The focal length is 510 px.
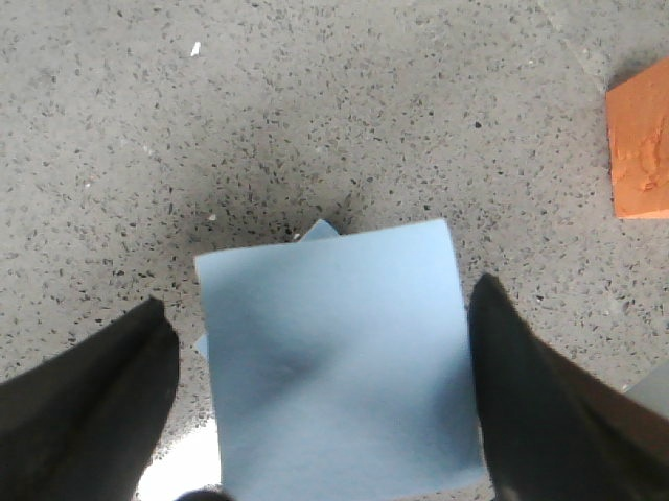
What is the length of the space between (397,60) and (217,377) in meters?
0.18

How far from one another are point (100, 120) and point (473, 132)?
0.560 ft

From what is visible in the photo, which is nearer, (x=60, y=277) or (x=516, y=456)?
(x=516, y=456)

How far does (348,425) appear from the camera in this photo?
0.11 meters

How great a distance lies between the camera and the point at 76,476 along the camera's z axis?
2.95 inches

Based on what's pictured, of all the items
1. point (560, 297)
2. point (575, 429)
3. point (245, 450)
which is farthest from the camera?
point (560, 297)

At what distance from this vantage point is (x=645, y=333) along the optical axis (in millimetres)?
244

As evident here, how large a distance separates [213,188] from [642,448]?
7.72 inches

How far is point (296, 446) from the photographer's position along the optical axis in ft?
0.35

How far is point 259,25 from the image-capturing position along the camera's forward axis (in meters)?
0.24

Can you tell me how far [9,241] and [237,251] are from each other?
161 millimetres

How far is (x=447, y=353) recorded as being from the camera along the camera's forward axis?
0.370ft

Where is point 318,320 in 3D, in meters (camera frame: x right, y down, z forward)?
(-0.004, 0.020, 0.111)

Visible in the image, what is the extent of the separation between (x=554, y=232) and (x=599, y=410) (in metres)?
0.18

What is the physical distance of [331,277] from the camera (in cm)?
11.2

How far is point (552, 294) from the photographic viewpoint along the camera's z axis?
9.49 inches

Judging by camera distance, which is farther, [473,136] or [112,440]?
[473,136]

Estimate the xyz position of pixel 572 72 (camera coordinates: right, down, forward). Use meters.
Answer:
(0.116, -0.076, 0.253)

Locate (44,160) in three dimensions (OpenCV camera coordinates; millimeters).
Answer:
(-127, -29, 226)

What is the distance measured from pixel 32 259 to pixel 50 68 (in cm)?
8.5

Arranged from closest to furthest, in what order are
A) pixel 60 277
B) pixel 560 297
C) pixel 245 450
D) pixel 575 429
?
pixel 575 429 → pixel 245 450 → pixel 60 277 → pixel 560 297

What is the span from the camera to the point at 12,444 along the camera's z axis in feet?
0.20

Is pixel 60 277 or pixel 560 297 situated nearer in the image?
pixel 60 277
